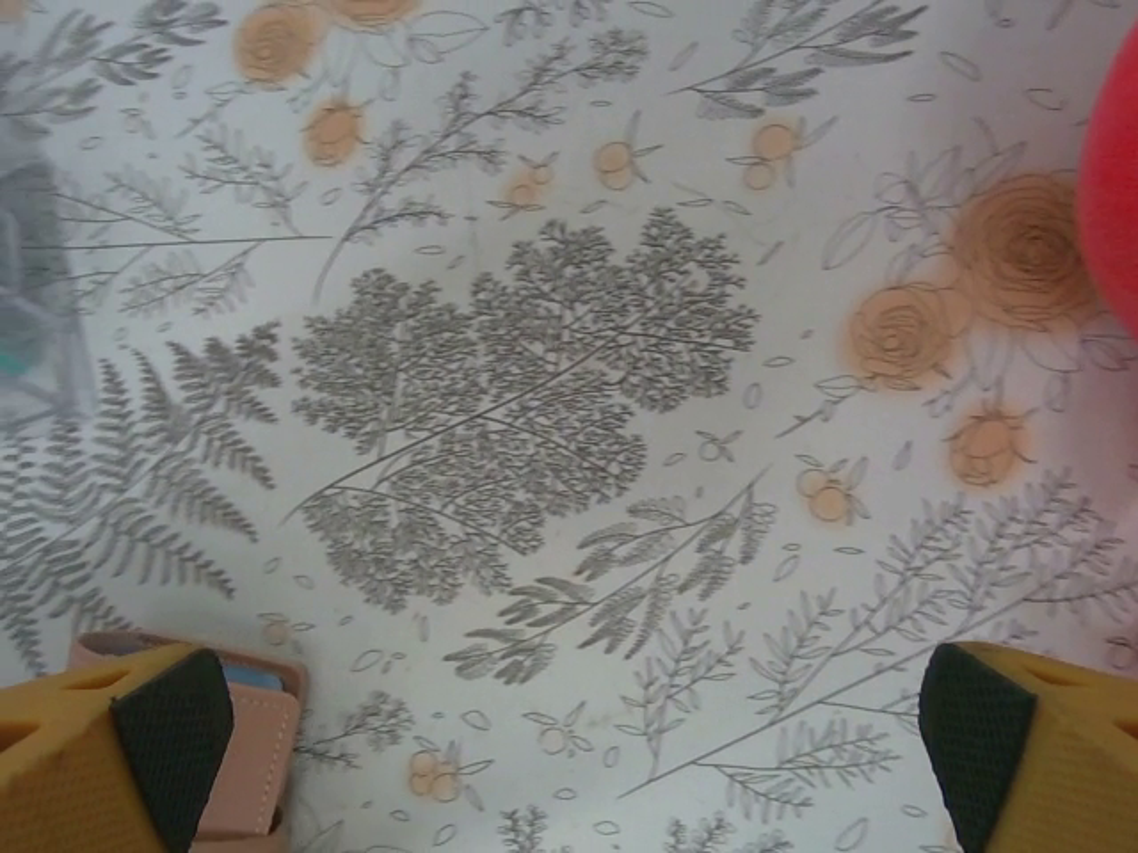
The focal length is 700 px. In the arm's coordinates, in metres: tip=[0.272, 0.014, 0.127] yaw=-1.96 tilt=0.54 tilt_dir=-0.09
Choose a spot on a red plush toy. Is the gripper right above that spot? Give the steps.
Red plush toy: pixel (1108, 176)
Going straight down, the gripper lands at: (641, 562)
Gap right in the image: about 0.099 m
Gap up in the image: about 0.086 m
Image right, in the arm's axes = (cos(yaw), sin(yaw)) = (cos(-1.96), sin(-1.96)) = (-0.379, -0.925)
Image up, in the arm's axes = (-sin(yaw), cos(yaw)) = (0.925, -0.379)
Move = gap right * image right + gap up * image up = 0.099 * (-0.379, -0.925) + 0.086 * (0.925, -0.379) = (0.042, -0.124) m
Goal = tip + move = (0.272, 0.014) + (0.042, -0.124) = (0.314, -0.110) m
Length of the move = sqrt(0.042^2 + (-0.124)^2) = 0.131 m
Lined up (within 0.02 m)? 0.131 >= 0.02, so no
